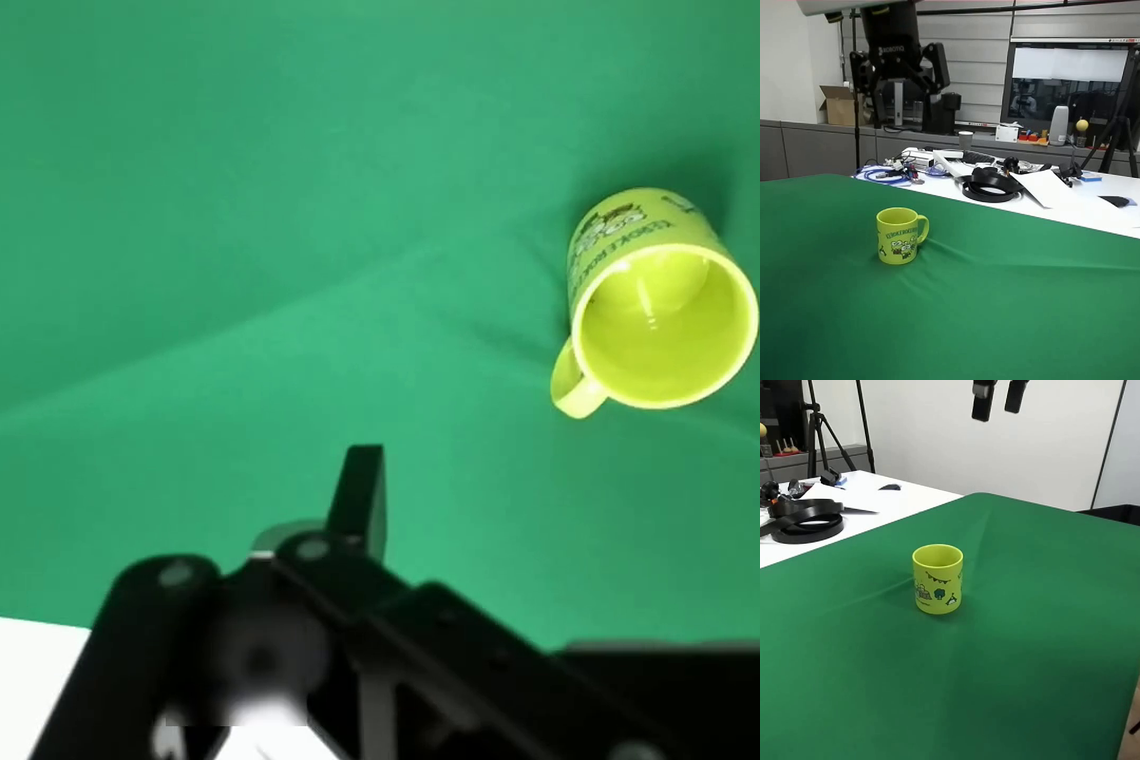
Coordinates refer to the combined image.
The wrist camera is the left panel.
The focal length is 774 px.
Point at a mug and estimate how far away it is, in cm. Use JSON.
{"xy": [664, 322], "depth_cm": 44.0}
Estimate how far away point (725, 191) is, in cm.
42.8
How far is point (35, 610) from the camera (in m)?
0.64
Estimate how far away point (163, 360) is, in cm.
51.0
